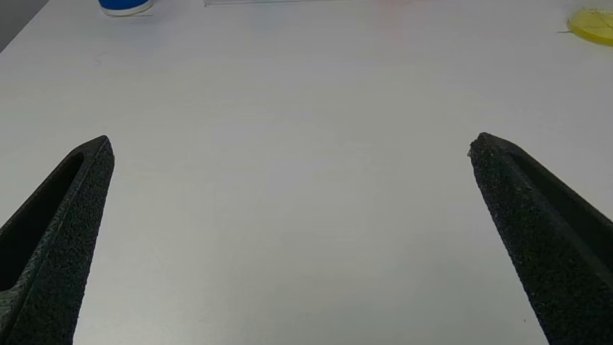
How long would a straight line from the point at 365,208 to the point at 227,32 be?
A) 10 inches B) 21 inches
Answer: A
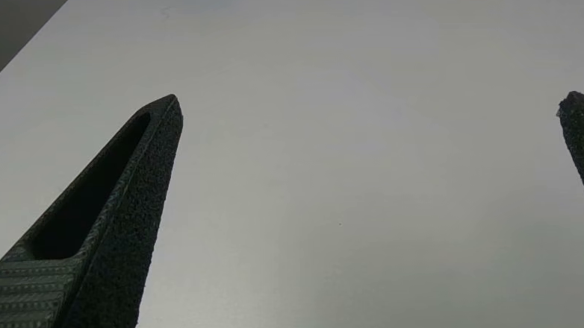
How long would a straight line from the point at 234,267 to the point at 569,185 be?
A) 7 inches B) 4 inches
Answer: A
